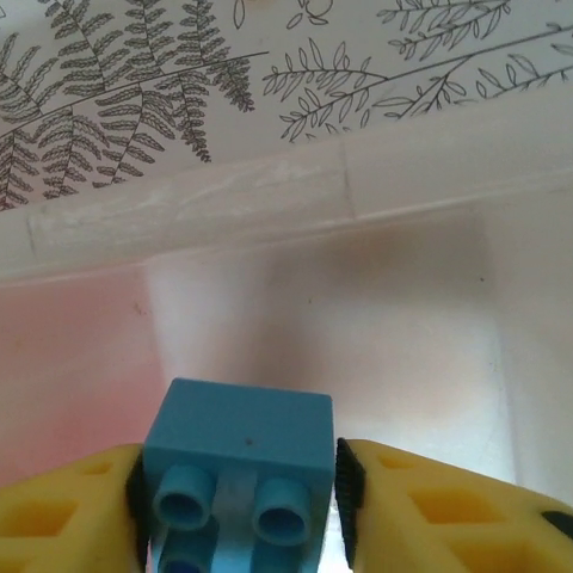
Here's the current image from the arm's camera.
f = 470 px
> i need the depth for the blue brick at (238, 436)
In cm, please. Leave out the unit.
8.4
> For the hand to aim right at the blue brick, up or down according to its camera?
up
